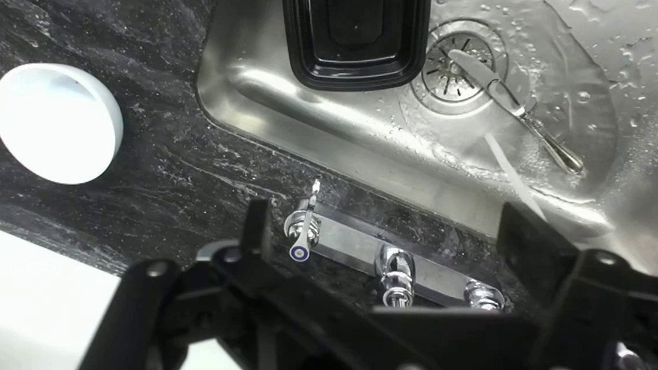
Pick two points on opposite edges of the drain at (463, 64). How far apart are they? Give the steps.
True size ≈ 11.3 cm
Edge pixels: (446, 113), (479, 22)
Apparent size = √((479 − 446)² + (113 − 22)²) = 97 px
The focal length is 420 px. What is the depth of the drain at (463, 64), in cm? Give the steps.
Distance from the camera = focal length × true size / apparent size = 420 × 11.3 / 97 = 48.9 cm
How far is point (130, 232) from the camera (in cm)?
42.1
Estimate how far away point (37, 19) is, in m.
0.393
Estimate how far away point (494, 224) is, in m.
0.492
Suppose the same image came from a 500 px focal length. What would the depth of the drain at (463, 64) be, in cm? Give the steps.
Distance from the camera = focal length × true size / apparent size = 500 × 11.3 / 97 = 58.2 cm
